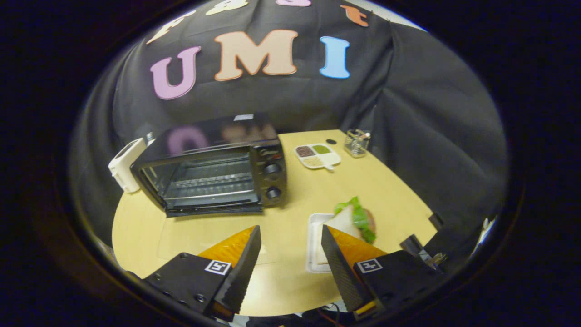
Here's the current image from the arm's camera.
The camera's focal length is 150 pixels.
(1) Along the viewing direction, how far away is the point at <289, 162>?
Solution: 53.0cm
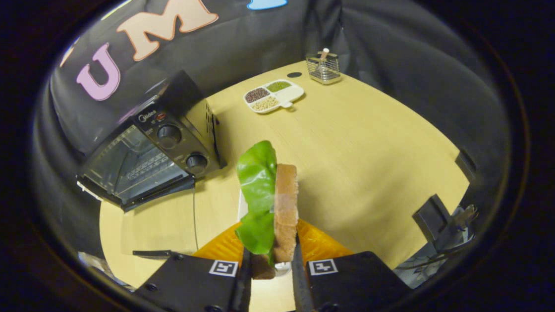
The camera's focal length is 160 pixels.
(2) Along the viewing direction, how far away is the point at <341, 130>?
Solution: 29.3cm
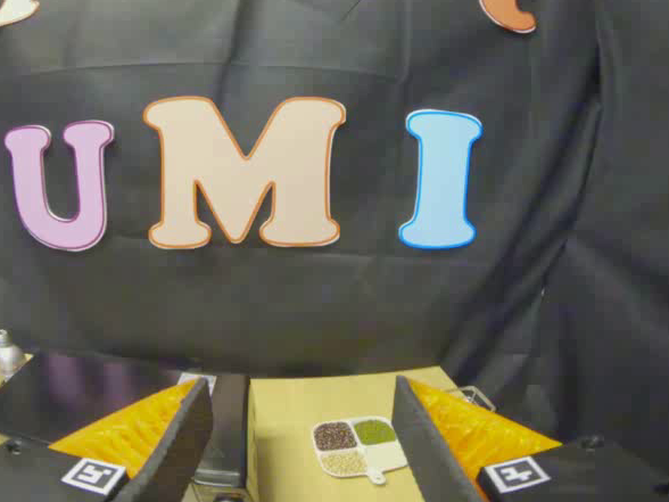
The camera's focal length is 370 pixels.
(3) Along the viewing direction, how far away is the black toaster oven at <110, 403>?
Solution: 36.9cm
